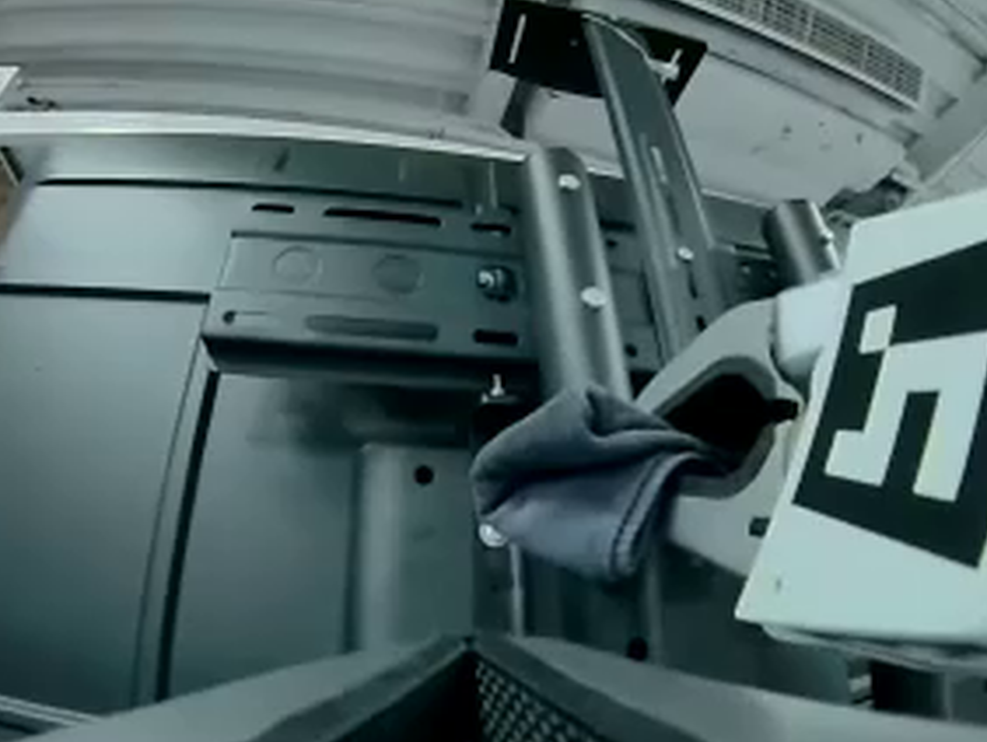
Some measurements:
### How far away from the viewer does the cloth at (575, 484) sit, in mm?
188

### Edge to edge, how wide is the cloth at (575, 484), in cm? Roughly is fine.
6

